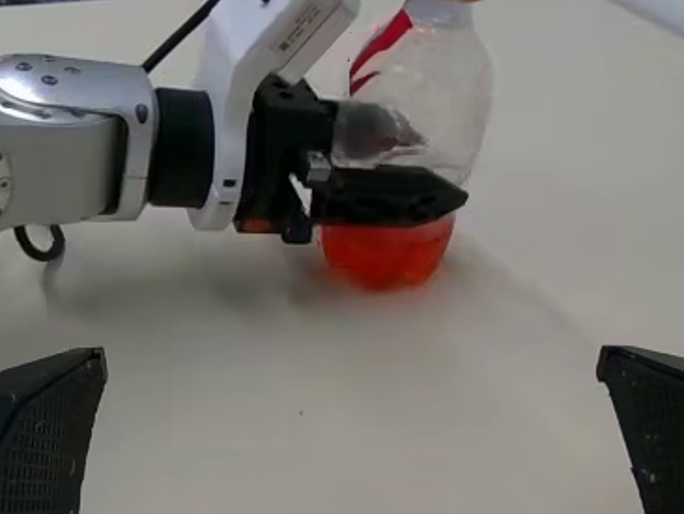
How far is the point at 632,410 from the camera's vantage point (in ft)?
0.322

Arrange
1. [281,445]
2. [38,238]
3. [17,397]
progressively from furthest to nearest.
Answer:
1. [38,238]
2. [281,445]
3. [17,397]

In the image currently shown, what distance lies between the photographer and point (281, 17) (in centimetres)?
26.5

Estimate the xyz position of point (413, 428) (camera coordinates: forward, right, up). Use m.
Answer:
(0.285, 0.027, -0.067)

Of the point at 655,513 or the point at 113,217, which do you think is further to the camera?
the point at 113,217

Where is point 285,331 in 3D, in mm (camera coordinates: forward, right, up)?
(318, -25, -33)

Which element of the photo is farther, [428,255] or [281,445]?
[428,255]

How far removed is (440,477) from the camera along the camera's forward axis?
0.268 metres

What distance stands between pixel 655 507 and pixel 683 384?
0.054ft

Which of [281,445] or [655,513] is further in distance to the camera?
[281,445]

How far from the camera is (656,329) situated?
1.164ft

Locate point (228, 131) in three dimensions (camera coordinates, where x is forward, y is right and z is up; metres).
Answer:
(0.277, -0.043, 0.047)

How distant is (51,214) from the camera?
26.4 centimetres

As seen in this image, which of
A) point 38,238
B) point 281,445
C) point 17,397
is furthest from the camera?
point 38,238

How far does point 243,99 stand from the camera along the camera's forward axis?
0.275 m

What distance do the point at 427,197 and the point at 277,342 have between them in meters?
0.090

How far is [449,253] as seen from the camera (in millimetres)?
381

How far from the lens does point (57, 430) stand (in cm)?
8.0

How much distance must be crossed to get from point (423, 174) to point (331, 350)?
0.275 ft

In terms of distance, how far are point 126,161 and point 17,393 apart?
8.05 inches

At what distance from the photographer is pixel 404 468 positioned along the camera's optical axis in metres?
0.269

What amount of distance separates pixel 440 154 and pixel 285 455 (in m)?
0.141
